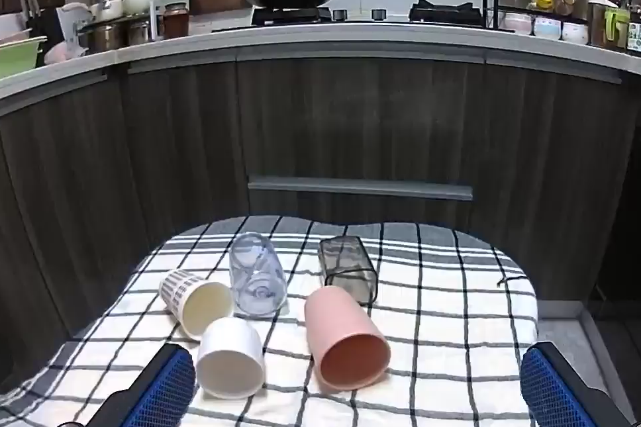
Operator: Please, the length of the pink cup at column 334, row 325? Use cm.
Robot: 11.4 centimetres
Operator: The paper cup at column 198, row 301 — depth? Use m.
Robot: 0.437 metres
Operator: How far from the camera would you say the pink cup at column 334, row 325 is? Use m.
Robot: 0.386 metres
